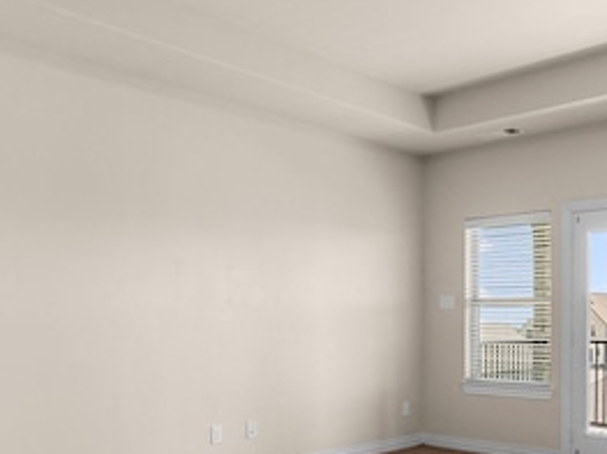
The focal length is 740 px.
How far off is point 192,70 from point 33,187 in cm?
123

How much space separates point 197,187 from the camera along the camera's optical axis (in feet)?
18.1

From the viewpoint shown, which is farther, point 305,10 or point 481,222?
point 481,222

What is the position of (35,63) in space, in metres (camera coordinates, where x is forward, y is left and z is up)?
(4.86, 1.54, 0.94)

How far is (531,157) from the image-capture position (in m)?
6.23

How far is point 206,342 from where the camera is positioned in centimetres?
542

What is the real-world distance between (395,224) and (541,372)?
74.7 inches

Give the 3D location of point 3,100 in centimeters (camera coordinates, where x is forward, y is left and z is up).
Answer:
(471, 168, 70)

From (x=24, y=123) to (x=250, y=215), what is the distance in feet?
5.48

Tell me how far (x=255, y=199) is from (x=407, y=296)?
74.1 inches

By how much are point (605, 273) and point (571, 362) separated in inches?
31.4

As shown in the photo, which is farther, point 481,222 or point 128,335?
point 481,222

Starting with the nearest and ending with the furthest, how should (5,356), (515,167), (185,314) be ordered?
(5,356)
(185,314)
(515,167)

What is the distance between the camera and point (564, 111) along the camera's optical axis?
5435 millimetres

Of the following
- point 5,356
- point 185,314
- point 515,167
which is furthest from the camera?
point 515,167

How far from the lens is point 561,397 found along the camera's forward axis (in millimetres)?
5779

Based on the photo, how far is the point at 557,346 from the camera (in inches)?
232

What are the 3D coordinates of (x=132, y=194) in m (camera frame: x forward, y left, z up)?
(5.19, 1.09, 0.19)

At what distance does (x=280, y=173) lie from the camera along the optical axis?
601 cm

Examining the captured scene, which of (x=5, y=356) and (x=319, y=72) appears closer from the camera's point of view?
(x=5, y=356)

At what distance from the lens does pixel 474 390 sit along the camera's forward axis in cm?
645

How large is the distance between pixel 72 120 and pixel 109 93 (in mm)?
321

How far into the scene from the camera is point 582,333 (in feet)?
18.8
